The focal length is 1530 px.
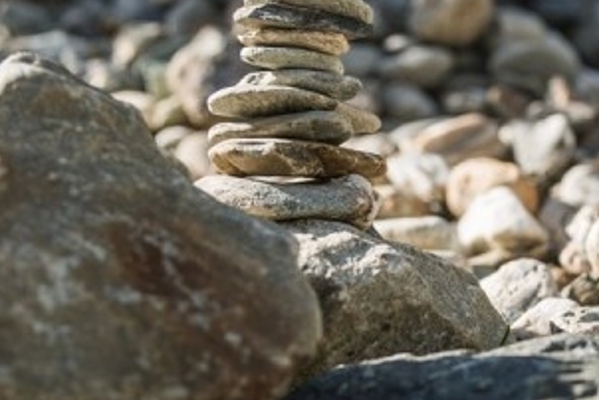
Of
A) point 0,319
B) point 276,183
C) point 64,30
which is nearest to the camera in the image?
point 0,319

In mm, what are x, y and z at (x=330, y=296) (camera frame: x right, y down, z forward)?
(73, 228, 3627)

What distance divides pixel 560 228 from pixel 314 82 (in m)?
1.62

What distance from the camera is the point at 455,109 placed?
6.93 meters

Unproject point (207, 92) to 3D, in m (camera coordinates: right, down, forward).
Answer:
(-0.39, -0.46, 6.54)

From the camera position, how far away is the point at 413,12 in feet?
24.3

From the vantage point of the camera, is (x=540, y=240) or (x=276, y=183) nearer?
(x=276, y=183)

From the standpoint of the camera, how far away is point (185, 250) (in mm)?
3120

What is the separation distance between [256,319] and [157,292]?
0.20 metres

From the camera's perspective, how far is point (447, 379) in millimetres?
3112

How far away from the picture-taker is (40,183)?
3143 mm

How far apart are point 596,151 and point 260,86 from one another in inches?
100.0

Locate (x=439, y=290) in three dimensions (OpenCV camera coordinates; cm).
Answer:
(35, 23, 383)

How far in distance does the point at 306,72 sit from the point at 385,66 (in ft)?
9.45

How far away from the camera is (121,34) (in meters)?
7.65

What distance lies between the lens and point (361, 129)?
178 inches

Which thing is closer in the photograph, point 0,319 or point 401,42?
point 0,319

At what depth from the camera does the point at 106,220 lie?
3117 mm

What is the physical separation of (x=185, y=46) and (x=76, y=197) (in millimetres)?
4215

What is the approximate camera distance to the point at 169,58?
23.8 feet

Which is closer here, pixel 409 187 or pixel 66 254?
pixel 66 254

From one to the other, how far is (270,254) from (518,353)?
0.56m

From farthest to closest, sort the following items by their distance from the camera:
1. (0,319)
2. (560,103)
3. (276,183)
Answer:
(560,103) → (276,183) → (0,319)
